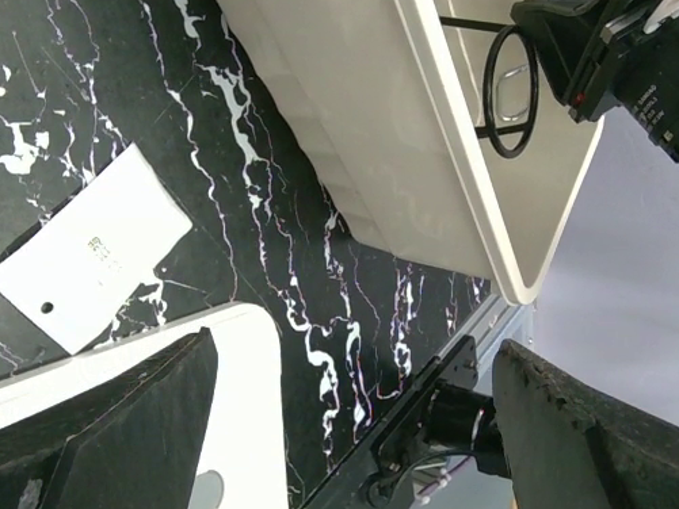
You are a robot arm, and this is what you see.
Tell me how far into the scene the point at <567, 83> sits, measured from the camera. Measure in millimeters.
368
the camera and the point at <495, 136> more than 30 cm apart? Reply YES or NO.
YES
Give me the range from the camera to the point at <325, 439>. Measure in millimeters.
471
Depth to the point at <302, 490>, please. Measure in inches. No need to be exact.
18
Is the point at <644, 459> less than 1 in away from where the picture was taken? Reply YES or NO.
NO
